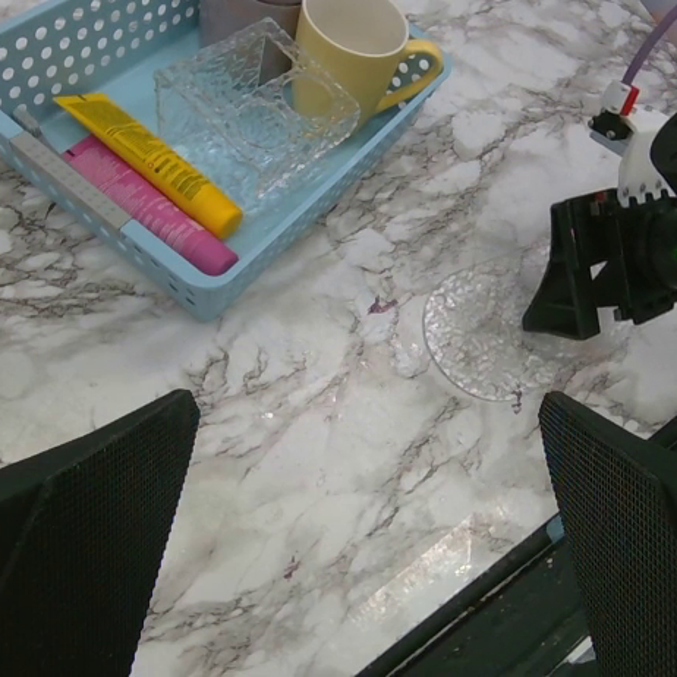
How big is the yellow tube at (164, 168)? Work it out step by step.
True span ≈ 15.2 cm
Edge pixels: (78, 95), (235, 229)
Span in the image = √((235 - 78)² + (229 - 95)²) = 206 px
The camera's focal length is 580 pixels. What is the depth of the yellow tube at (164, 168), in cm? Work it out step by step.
Distance from the camera = focal length · true span / span in the image = 580 · 15.2 / 206 = 42.8 cm
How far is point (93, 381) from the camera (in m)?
0.367
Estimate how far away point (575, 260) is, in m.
0.403
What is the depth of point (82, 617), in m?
0.096
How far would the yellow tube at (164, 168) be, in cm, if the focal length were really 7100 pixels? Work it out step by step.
Distance from the camera = focal length · true span / span in the image = 7100 · 15.2 / 206 = 523.9 cm
